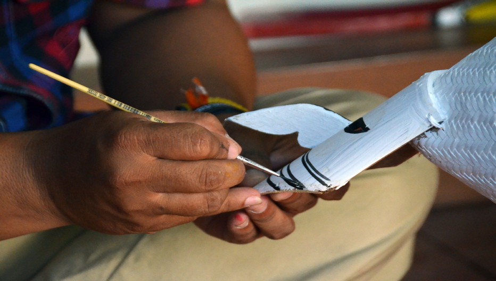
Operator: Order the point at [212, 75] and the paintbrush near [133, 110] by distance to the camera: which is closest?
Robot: The paintbrush near [133, 110] is closer.
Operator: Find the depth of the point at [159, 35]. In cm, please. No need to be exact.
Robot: The point at [159, 35] sits about 75 cm away.
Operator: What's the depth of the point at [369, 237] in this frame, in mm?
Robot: The point at [369, 237] sits about 668 mm away.
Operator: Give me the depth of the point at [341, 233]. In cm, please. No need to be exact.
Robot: The camera is 67 cm from the point at [341, 233].
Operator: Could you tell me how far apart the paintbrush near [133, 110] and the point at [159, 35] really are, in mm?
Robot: Straight line: 227 mm.
